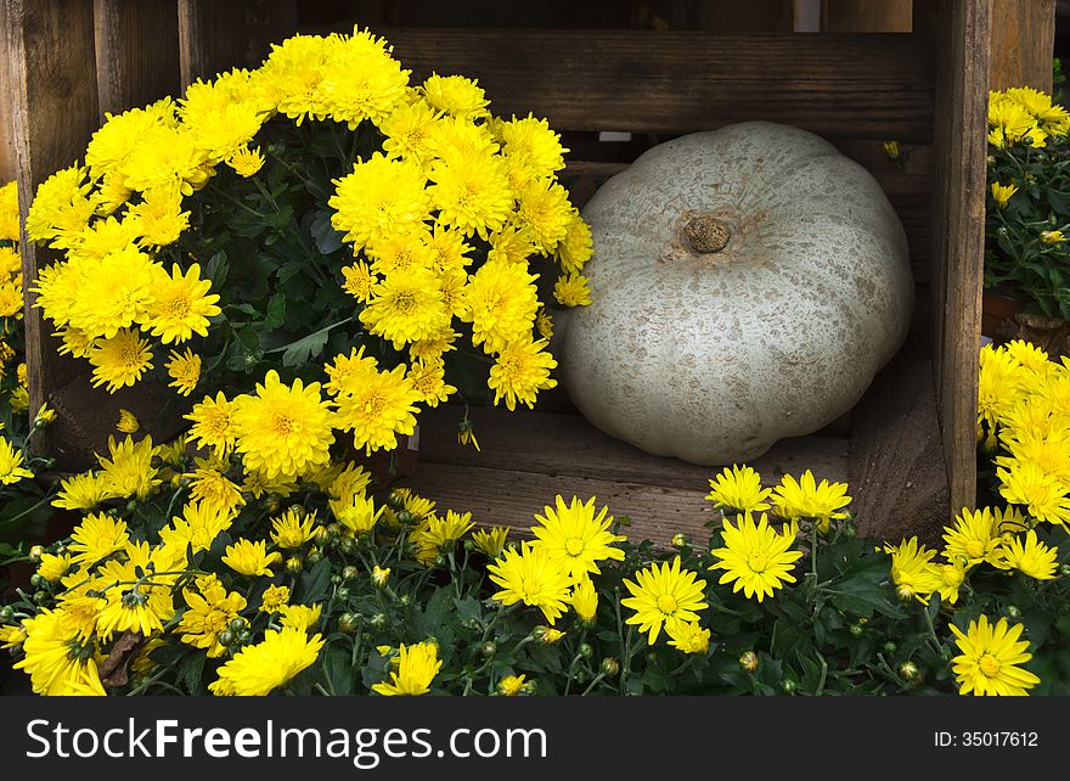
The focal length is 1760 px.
> closer to camera: the yellow chrysanthemum flower located at (x=268, y=663) or pixel (x=597, y=256)?
The yellow chrysanthemum flower located at (x=268, y=663).
> I need to know: is pixel (x=871, y=338) over 0.5 m from the camera? (Y/N)
Y.
> Along the viewing direction, how far away is the cluster of yellow mums located at (x=370, y=206)?
About 1.08 m.
> The white pumpkin is how far from the camera?
About 1.21 m.
> From the camera, how far is pixel (x=428, y=387)?
About 1.11 m.
> does pixel (x=759, y=425) sit further than 3 m away from the lens
(Y/N)
N.
